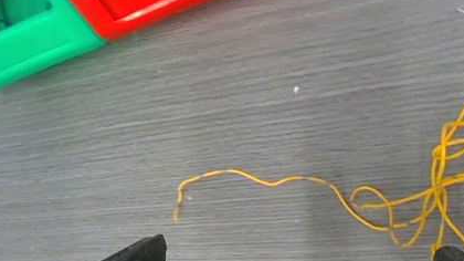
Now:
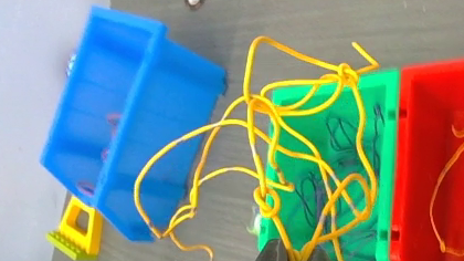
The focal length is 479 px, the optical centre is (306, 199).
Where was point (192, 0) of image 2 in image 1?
out of view
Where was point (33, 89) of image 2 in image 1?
out of view
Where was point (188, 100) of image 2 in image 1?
out of view
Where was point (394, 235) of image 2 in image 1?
out of view
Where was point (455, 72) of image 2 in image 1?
out of view
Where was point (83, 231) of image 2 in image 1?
out of view
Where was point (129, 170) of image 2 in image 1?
out of view
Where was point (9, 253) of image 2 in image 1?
out of view
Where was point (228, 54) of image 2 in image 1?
out of view
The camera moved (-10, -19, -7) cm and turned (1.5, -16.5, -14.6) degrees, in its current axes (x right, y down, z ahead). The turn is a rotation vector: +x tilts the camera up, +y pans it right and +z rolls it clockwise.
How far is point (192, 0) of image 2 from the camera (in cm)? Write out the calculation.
Same point in image 1: out of view, so can't triangulate
Depth by eye ≈ 63.2 cm
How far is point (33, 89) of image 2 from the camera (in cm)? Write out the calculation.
Same point in image 1: out of view, so can't triangulate
Depth by eye ≈ 75.4 cm
